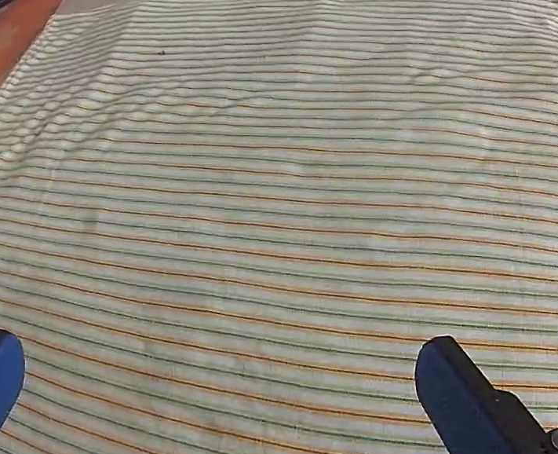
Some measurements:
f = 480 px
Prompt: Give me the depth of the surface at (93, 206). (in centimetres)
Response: 28.2 cm

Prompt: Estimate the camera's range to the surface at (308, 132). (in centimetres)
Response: 28.6 cm

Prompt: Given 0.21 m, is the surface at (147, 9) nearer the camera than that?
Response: nope

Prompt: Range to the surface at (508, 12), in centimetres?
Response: 32.8 cm

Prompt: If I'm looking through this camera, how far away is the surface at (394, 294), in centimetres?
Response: 22.1 cm

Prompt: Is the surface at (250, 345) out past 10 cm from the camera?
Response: yep

